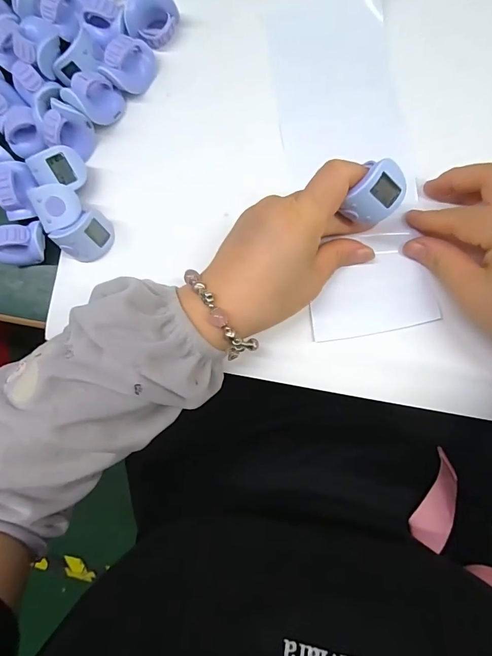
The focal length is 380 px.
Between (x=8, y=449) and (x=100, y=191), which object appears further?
(x=100, y=191)

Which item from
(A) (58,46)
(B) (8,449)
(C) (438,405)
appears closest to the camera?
(B) (8,449)

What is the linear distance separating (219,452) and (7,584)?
0.18m

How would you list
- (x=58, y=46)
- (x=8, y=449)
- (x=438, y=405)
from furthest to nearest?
(x=58, y=46), (x=438, y=405), (x=8, y=449)

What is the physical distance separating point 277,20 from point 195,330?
254 mm

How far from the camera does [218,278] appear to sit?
227 mm

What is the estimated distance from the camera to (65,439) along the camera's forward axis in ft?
0.71

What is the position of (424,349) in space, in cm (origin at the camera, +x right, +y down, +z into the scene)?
(12.3, 1.5, 26.0)

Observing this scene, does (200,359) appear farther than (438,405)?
No

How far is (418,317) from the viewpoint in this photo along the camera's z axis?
0.849 ft

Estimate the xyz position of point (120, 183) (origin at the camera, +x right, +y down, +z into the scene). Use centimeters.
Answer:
(-10.0, -11.6, 30.2)

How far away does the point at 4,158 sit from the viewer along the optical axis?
29.0cm

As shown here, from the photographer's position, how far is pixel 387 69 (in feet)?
0.90

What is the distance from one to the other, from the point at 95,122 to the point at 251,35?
139mm

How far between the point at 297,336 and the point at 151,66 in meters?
0.23

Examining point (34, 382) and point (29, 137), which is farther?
point (29, 137)

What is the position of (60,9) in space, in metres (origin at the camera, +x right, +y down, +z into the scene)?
(-0.141, -0.242, 0.286)

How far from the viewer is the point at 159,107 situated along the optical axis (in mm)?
298

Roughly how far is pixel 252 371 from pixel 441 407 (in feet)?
0.43

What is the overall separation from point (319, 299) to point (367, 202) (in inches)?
2.94

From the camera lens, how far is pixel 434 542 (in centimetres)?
30.6

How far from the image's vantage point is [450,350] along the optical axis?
0.843 ft

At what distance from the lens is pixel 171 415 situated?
0.821 feet
